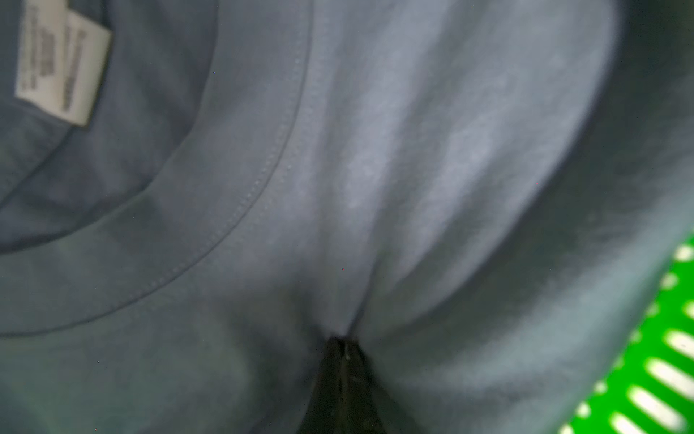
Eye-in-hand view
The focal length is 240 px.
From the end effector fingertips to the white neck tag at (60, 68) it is 130 millimetres.
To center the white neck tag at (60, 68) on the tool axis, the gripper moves 89 millimetres to the left and 92 millimetres up.
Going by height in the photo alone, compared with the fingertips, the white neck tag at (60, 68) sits higher.
